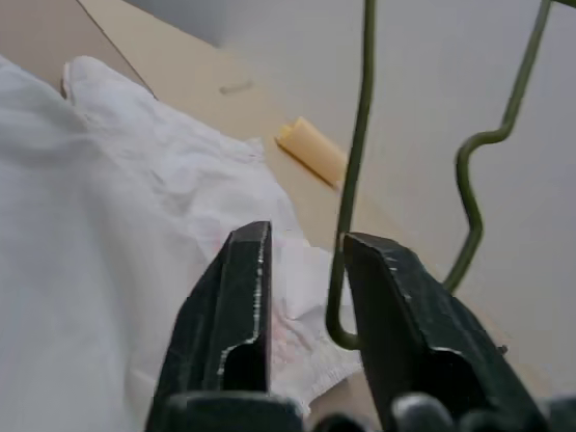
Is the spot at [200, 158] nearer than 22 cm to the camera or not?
No

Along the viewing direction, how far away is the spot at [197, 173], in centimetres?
36.4 cm

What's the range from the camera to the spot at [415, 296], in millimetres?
68 mm

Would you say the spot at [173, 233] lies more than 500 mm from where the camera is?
No

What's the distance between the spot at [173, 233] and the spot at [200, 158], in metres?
0.179 m

